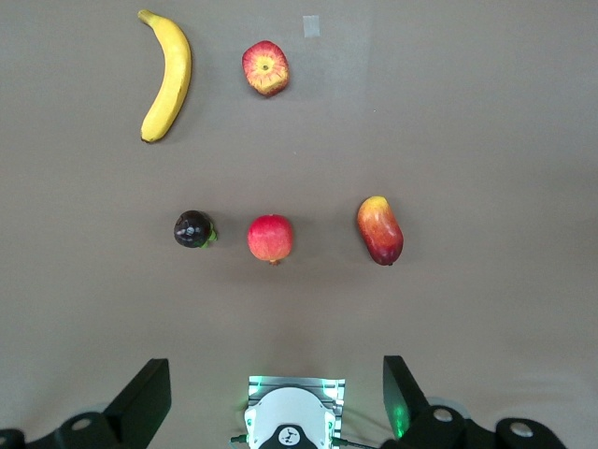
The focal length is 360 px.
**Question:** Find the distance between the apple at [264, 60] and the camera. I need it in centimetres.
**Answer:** 51.7 centimetres

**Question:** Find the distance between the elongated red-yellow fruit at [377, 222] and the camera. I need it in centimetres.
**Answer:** 59.7 centimetres

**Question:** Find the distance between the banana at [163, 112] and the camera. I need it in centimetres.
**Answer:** 56.3 centimetres

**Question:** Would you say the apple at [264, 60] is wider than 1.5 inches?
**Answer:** yes

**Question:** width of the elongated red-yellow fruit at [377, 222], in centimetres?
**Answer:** 6.1 centimetres

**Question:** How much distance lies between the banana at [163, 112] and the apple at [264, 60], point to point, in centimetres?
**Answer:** 18.0 centimetres

